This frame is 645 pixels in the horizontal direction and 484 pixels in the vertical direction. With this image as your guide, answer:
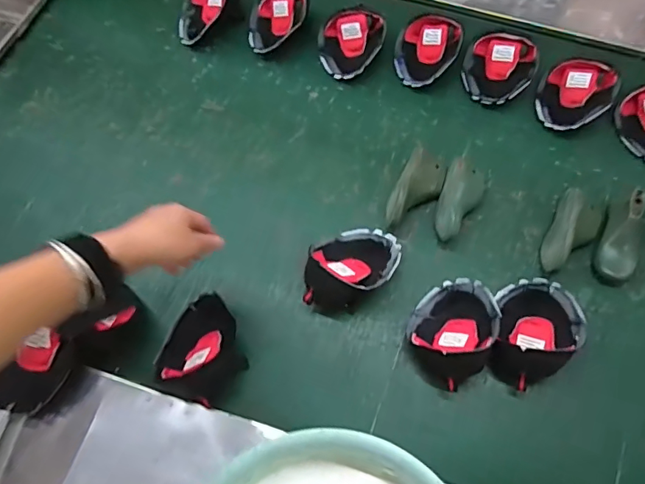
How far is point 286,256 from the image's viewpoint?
69.5 centimetres

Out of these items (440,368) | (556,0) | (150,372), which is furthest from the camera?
(556,0)

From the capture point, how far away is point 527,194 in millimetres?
712

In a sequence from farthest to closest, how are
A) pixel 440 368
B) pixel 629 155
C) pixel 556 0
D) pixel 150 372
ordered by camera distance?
pixel 556 0
pixel 629 155
pixel 150 372
pixel 440 368

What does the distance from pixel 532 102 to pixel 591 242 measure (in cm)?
25.9

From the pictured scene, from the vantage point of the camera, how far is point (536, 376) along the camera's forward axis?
0.580 metres

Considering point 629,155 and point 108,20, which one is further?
point 108,20

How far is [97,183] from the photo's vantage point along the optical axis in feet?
2.450

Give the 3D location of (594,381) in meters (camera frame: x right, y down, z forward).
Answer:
(0.361, 0.185, 0.591)

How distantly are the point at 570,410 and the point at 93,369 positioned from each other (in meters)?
0.629

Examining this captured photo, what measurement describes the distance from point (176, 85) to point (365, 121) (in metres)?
0.331

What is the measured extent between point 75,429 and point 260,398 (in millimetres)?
226

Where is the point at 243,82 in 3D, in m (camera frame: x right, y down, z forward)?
(-0.133, -0.277, 0.826)

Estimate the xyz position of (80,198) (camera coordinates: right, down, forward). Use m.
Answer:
(-0.360, -0.066, 0.736)

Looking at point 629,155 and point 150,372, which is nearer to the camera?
point 150,372

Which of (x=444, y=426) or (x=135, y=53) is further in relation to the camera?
(x=135, y=53)

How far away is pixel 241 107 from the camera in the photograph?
2.659ft

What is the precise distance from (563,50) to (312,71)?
0.430 m

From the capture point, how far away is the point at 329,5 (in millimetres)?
858

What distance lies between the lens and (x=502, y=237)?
686 mm

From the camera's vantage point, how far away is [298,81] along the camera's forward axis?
2.672ft

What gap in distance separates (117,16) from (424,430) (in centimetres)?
88.6

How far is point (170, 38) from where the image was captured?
2.856 feet
